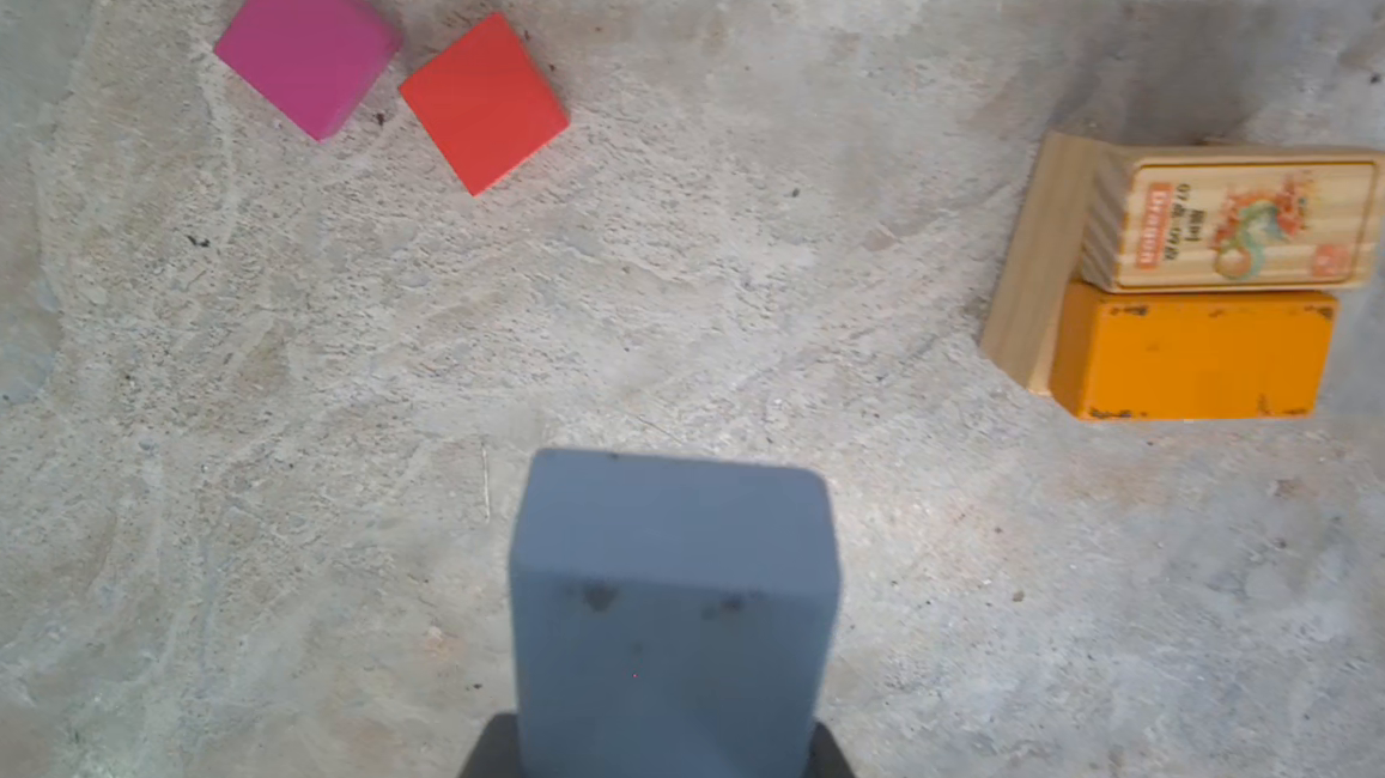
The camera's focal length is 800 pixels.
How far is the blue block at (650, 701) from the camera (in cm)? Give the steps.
True size ≈ 2.7 cm
Opposite edges: (518, 690), (813, 715)
Size in pixels = sqrt((813 - 518)^2 + (715 - 690)^2) = 296 px
Distance = focal length * true size / size in pixels = 800 * 2.7 / 296 = 7.3 cm
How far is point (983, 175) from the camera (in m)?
0.217
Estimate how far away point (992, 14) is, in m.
0.206
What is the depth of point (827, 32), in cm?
20.5
